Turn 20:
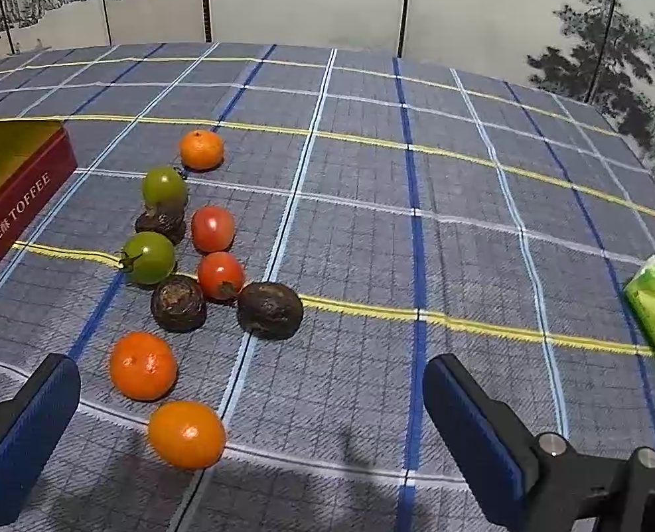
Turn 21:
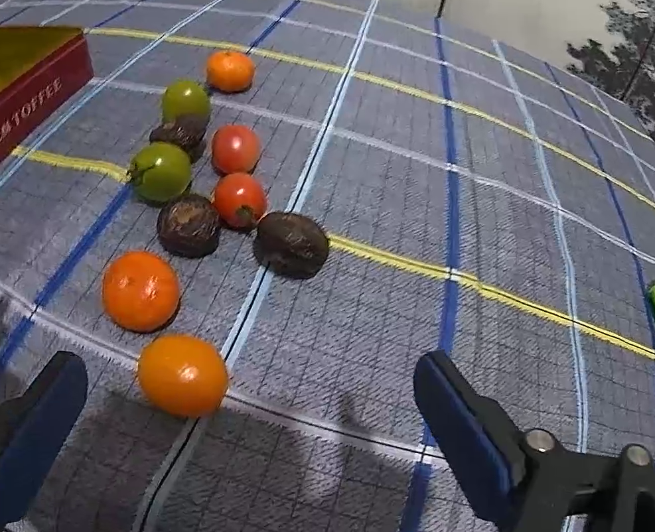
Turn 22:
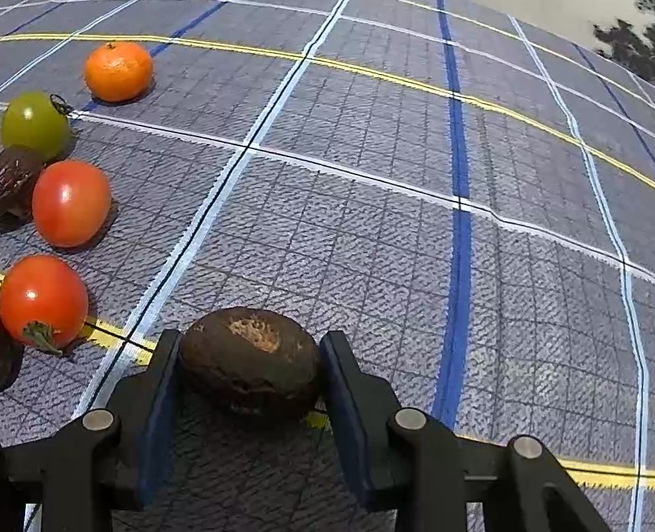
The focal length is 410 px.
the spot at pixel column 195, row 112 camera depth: 19.8 centimetres
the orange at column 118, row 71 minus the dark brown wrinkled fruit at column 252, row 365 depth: 8.4 centimetres
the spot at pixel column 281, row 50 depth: 25.5 centimetres
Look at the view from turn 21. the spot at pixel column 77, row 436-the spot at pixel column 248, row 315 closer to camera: the spot at pixel column 77, row 436
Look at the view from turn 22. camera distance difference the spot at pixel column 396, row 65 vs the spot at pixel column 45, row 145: 11.3 centimetres
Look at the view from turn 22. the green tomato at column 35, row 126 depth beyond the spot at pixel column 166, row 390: 5.4 centimetres
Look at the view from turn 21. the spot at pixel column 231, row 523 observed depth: 13.9 centimetres
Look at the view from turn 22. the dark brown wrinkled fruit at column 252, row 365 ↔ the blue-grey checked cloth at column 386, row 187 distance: 11.3 centimetres
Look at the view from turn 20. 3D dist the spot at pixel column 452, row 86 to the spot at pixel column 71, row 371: 62.1 centimetres
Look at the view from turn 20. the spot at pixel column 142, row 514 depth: 15.9 centimetres
